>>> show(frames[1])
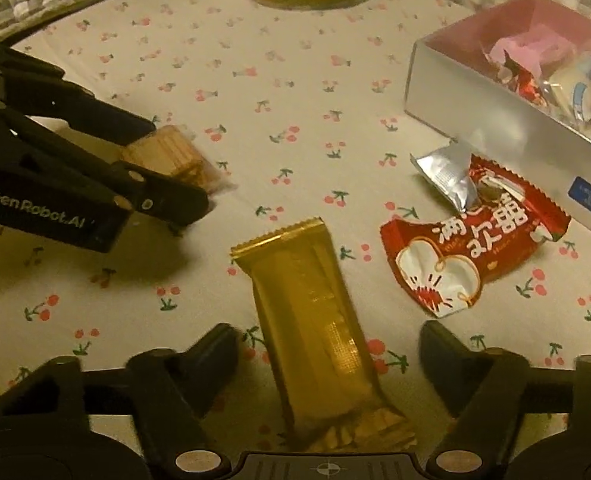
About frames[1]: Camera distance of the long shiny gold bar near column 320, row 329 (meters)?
0.143
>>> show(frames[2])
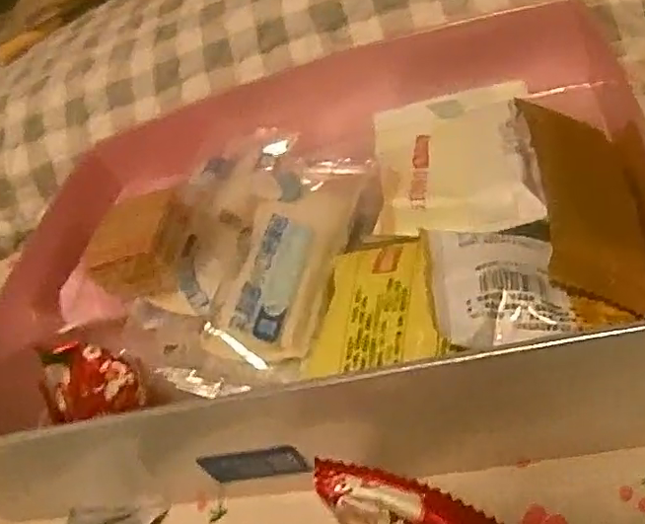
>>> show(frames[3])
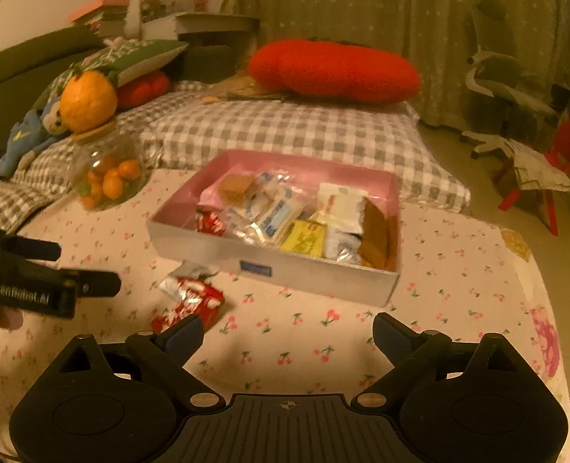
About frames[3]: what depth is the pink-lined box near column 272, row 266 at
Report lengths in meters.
0.255
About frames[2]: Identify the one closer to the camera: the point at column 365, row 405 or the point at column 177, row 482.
point at column 365, row 405
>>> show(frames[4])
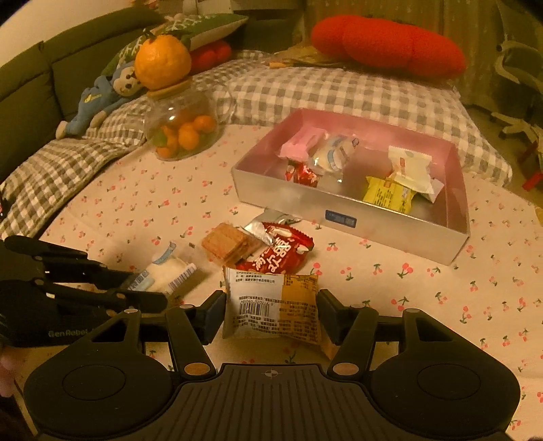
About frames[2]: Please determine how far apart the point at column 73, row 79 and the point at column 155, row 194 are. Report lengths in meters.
0.179
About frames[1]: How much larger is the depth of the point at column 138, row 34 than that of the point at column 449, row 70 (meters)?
0.129
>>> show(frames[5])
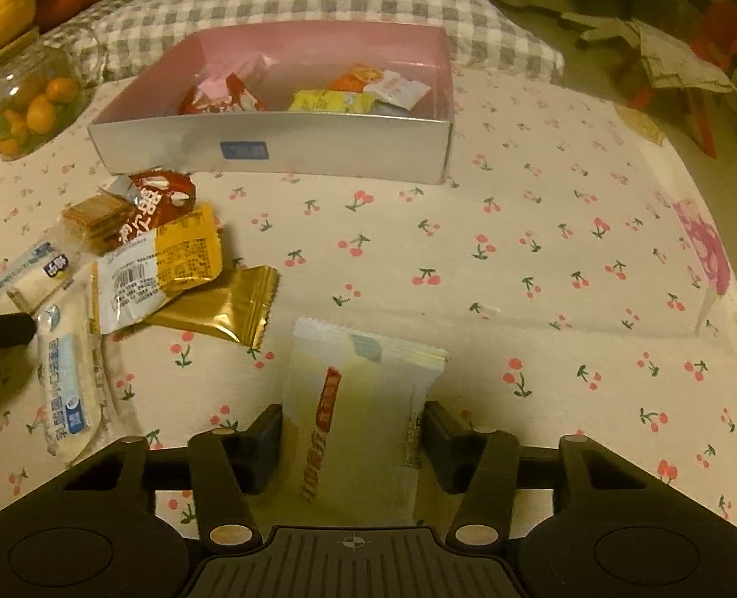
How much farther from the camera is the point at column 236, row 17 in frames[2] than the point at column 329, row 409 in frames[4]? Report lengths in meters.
0.338
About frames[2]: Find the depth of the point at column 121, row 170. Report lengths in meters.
0.382
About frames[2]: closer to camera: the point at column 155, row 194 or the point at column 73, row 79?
point at column 155, row 194
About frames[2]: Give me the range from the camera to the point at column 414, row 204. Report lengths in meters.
0.247
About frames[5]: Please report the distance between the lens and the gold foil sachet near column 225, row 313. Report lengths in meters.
0.185
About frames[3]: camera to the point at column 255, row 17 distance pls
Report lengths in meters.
1.677
